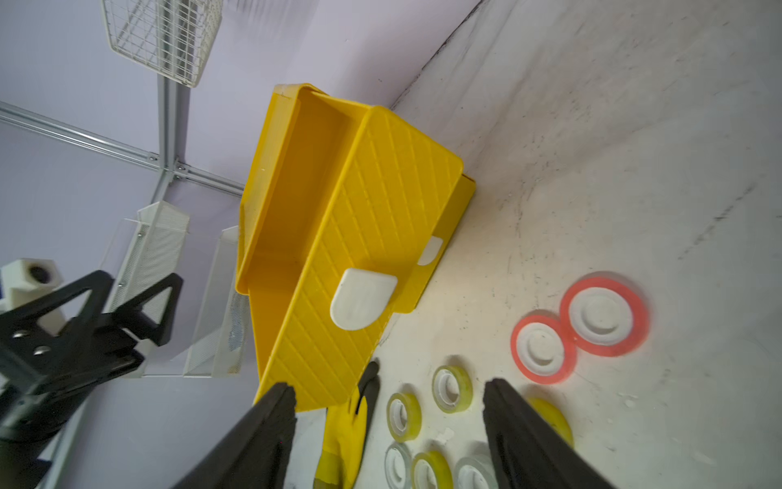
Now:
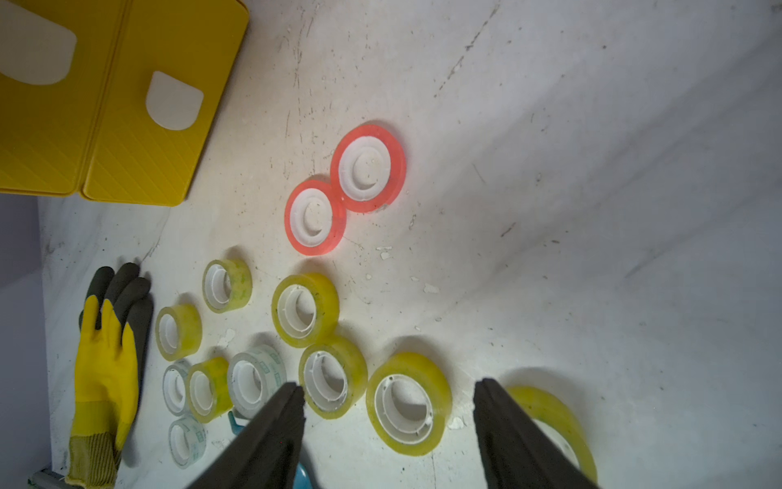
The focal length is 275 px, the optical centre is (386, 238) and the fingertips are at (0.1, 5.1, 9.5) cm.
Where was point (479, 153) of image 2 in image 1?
[755, 321]
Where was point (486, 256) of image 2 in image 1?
out of view
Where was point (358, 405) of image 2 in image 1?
out of view
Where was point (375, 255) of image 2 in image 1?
[617, 400]
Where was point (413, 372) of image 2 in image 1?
out of view
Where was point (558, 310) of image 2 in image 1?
out of view
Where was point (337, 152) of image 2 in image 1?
[566, 296]
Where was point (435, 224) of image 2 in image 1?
[699, 386]
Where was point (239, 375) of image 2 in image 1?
[464, 478]
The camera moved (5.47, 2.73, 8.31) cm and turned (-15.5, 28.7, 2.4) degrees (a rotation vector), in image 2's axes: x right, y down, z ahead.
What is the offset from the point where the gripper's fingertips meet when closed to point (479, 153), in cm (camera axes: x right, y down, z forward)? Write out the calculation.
In image 1: (755, 321)
Lens distortion: small, but non-square pixels can throw off triangulation
Depth by eye: about 15.5 cm
Right of the camera: about 5.3 cm
Down from the camera: about -4.5 cm
From the fingertips = (right, down, depth) - fingertips = (5.3, -4.5, 15.5) - (0.1, 5.1, 9.5) = (5.2, -9.6, 6.0) cm
Would closing now pinch that exact spot? no
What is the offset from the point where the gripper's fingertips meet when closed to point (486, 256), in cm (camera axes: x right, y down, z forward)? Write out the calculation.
In image 1: out of view, so can't triangulate
Depth by eye: about 15.3 cm
Right of the camera = (x - centre x) * depth / focal length = (486 - 386) * 15.3 / 275 = 5.6 cm
Down from the camera = (y - centre y) * depth / focal length = (256 - 238) * 15.3 / 275 = 1.0 cm
From the fingertips = (right, down, depth) - fingertips = (5.6, 1.0, 15.3) - (0.1, 5.1, 9.5) = (5.5, -4.1, 5.8) cm
Would closing now pinch that exact spot? no
